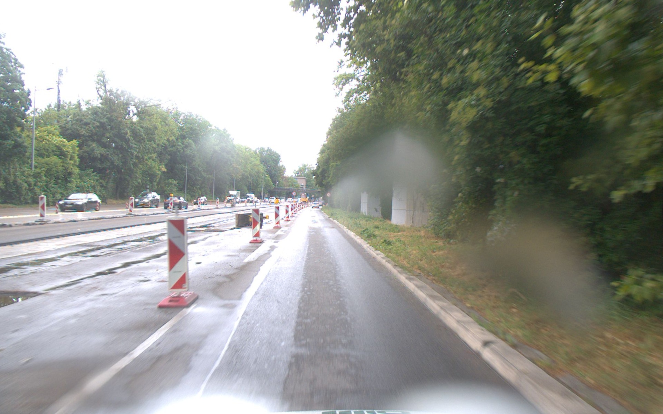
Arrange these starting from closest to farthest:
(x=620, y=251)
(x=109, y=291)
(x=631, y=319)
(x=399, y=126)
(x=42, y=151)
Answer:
(x=631, y=319) → (x=620, y=251) → (x=109, y=291) → (x=399, y=126) → (x=42, y=151)

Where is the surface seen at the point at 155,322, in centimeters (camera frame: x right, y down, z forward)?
(-229, 143, 702)

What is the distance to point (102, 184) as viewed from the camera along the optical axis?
206ft

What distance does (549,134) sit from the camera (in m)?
8.60

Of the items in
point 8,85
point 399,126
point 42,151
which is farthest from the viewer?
point 42,151

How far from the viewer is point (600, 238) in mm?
8146

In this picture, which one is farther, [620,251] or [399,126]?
[399,126]

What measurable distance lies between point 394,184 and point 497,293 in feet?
103

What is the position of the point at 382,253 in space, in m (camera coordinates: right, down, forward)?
(1.28, 1.32, 15.67)

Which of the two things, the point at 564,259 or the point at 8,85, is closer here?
the point at 564,259

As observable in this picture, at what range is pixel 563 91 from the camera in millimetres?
7463

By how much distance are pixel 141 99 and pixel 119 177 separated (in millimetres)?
9504

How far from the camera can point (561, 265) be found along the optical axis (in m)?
8.15

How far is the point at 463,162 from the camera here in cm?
871

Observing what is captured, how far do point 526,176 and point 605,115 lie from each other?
203 centimetres

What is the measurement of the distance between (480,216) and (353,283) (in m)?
5.17

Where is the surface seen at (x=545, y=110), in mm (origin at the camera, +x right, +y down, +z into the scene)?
(3008, -1275, 8042)

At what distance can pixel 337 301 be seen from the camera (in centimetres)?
876

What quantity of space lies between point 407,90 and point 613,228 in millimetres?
4511

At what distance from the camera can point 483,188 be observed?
34.8 feet

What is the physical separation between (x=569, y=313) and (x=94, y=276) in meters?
8.76

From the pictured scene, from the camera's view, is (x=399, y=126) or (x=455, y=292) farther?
(x=399, y=126)

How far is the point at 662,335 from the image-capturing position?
571 centimetres
